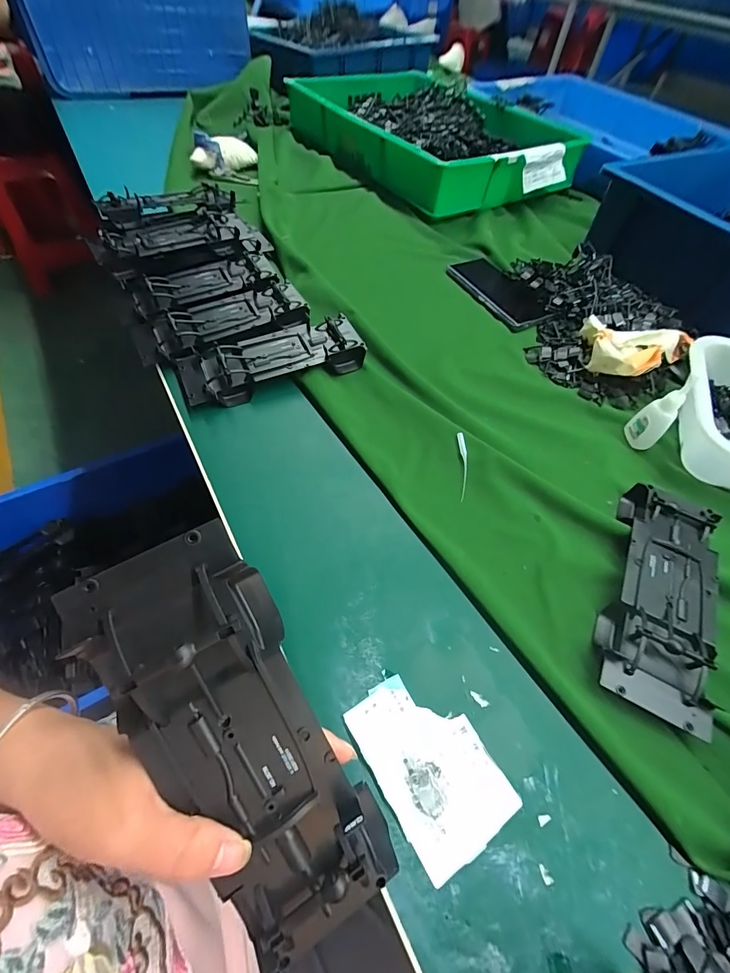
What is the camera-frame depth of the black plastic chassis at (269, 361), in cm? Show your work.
Opposite edges: (180, 387), (362, 340)
Real size across the line of sight: about 20.5 cm
Apparent size = sqrt((362 - 180)^2 + (387 - 340)^2) = 188 px
Focal length: about 390 px
Depth = focal length * real size / apparent size = 390 * 20.5 / 188 = 42.5 cm
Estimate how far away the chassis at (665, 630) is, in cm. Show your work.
Opposite edges: (660, 492), (652, 714)
Real size across the line of sight: about 17.3 cm
Apparent size = sqrt((660 - 652)^2 + (714 - 492)^2) = 222 px
Depth = focal length * real size / apparent size = 390 * 17.3 / 222 = 30.4 cm
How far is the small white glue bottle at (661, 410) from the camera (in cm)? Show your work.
Opposite edges: (626, 442), (690, 384)
Real size across the line of sight: about 8.4 cm
Apparent size = sqrt((690 - 626)^2 + (442 - 384)^2) = 86 px
Depth = focal length * real size / apparent size = 390 * 8.4 / 86 = 38.1 cm
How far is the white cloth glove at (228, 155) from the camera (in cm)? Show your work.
Opposite edges: (191, 152), (257, 161)
Real size across the line of sight: about 12.1 cm
Apparent size = sqrt((257 - 191)^2 + (161 - 152)^2) = 67 px
Depth = focal length * real size / apparent size = 390 * 12.1 / 67 = 70.4 cm
